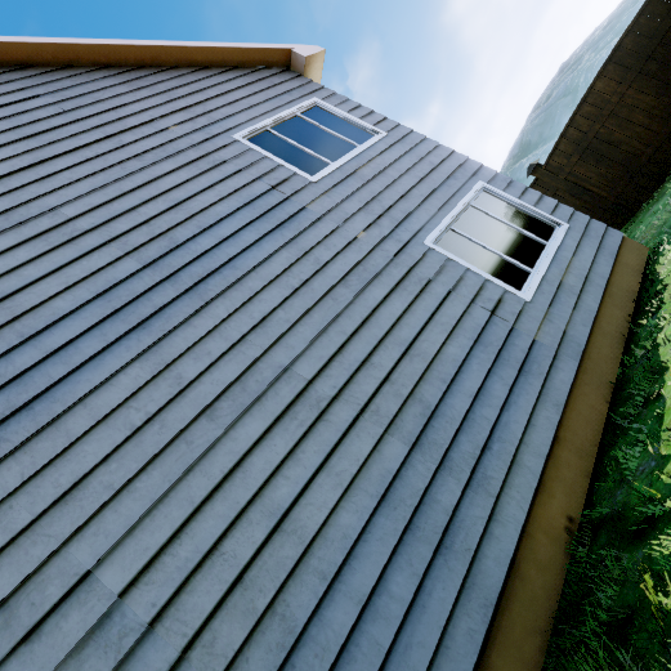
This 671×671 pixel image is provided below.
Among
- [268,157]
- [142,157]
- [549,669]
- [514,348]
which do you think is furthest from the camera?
[268,157]

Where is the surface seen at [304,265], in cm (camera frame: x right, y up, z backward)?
(-34, 72, -444)

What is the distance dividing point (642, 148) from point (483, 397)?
7.07m

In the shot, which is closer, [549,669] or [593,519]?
[549,669]

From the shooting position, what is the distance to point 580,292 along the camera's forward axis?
5.10 metres

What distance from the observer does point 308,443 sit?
10.4ft

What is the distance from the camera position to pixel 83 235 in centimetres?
410

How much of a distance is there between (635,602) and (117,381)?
374 cm

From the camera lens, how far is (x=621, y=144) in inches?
318

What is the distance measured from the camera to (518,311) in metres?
4.65

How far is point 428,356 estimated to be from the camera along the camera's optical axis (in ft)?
13.0

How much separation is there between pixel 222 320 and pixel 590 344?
3896mm

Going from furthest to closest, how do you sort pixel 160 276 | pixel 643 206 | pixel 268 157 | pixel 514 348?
pixel 643 206
pixel 268 157
pixel 514 348
pixel 160 276

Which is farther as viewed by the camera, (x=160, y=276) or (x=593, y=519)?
(x=160, y=276)

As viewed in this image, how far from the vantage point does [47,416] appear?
2890 millimetres

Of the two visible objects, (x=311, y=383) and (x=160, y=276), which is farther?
(x=160, y=276)

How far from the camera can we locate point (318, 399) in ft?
11.3

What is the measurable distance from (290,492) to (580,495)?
2.40 m

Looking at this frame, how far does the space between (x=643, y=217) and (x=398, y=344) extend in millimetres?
6621

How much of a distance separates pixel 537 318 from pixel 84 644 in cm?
479

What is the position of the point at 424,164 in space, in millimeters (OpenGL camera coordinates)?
(1295, 2494, -6314)

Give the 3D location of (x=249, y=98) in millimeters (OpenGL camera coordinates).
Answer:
(-1334, 3600, -6548)

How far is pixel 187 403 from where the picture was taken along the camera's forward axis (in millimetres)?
3179
